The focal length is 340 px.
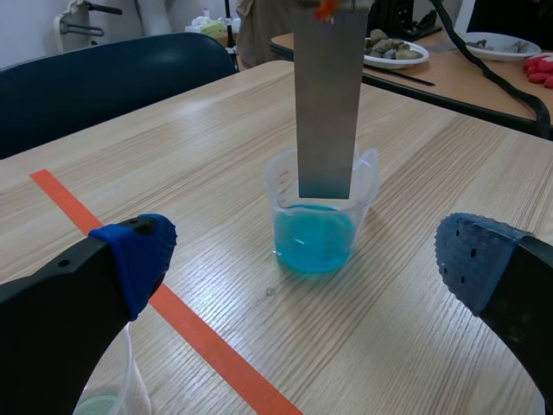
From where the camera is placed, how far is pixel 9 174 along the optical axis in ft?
1.390

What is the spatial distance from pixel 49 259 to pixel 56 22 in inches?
77.07

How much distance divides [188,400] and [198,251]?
13.8 cm

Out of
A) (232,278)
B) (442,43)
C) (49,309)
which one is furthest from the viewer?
(442,43)

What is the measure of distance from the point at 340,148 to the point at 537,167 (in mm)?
364

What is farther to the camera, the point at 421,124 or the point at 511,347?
the point at 421,124

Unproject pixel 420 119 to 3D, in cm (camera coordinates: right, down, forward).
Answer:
(22.6, -15.1, 54.2)

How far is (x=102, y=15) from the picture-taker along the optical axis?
2082 millimetres

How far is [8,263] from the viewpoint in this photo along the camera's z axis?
1.040 feet

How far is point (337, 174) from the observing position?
0.259m

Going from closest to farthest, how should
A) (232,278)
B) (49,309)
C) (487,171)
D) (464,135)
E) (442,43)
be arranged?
(49,309)
(232,278)
(487,171)
(464,135)
(442,43)

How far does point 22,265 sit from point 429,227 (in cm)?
40.3

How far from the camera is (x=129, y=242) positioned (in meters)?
0.087

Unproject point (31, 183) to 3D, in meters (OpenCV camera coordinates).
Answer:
(-0.302, -0.037, 0.409)

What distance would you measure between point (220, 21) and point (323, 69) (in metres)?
2.181

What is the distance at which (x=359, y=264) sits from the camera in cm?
31.9

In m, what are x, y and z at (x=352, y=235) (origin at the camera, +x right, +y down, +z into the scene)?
(0.062, 0.018, 0.287)

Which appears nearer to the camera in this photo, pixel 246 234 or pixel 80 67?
pixel 246 234

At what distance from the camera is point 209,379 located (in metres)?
0.240

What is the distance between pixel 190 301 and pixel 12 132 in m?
0.406

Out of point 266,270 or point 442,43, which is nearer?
point 266,270

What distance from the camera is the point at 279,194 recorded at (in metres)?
0.323

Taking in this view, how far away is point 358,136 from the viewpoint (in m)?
0.500
